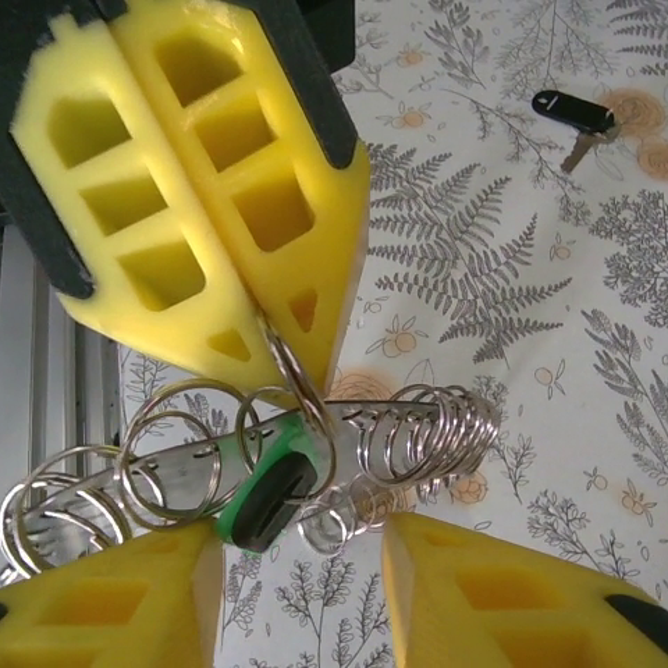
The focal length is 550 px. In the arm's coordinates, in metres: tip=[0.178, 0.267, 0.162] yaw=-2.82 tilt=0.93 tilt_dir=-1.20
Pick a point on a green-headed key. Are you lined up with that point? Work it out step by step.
Green-headed key: pixel (272, 487)
Going straight down, the gripper lands at: (303, 540)
Gap right in the picture ≈ -0.004 m
Gap up in the picture ≈ 0.007 m
Picture right, in the arm's axes = (cos(yaw), sin(yaw)) = (cos(-2.82), sin(-2.82)) = (-0.949, -0.316)
Picture up, in the arm's axes = (-sin(yaw), cos(yaw)) = (0.316, -0.949)
Move = gap right × picture right + gap up × picture up = -0.004 × (-0.949, -0.316) + 0.007 × (0.316, -0.949) = (0.006, -0.005) m
New position = tip + move = (0.178, 0.267) + (0.006, -0.005) = (0.184, 0.262) m
Length of the move = √(0.006² + (-0.005)²) = 0.008 m
Lined up (within 0.02 m)? 0.008 < 0.02, so yes
